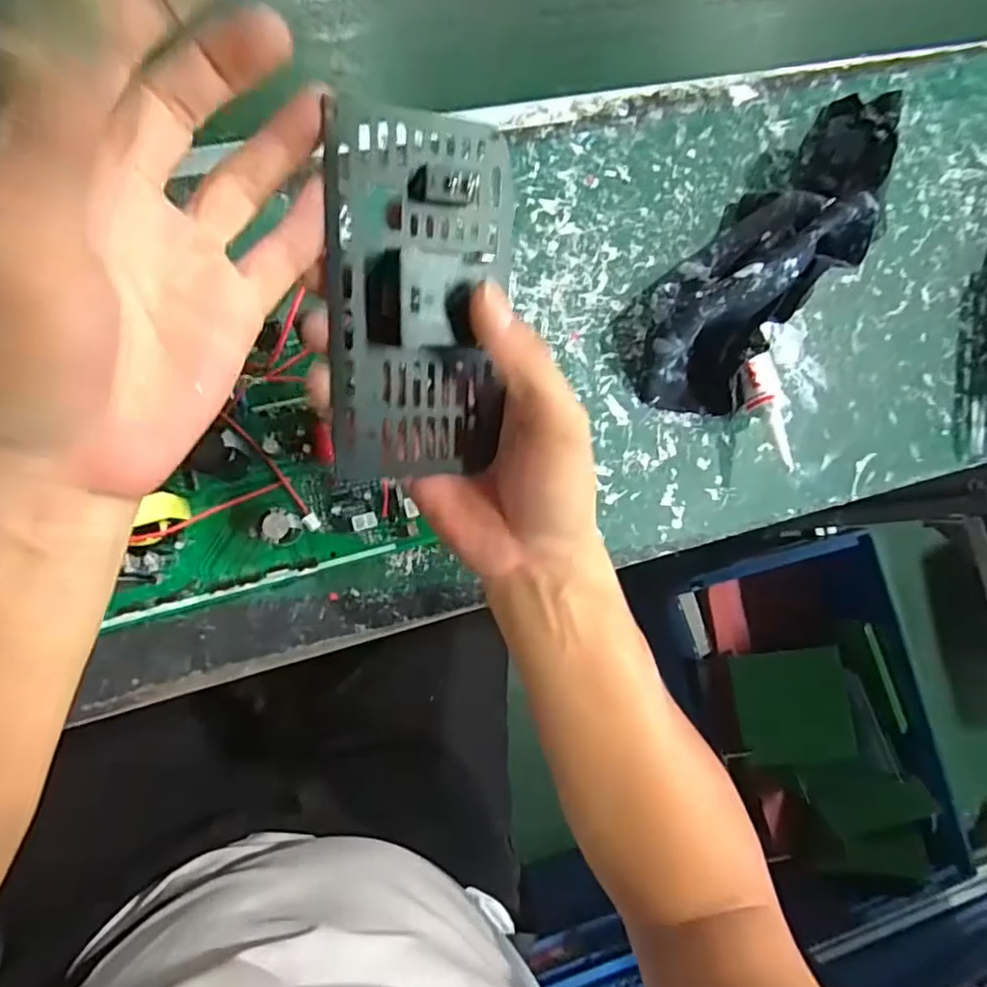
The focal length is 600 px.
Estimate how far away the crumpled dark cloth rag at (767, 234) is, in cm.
35.1
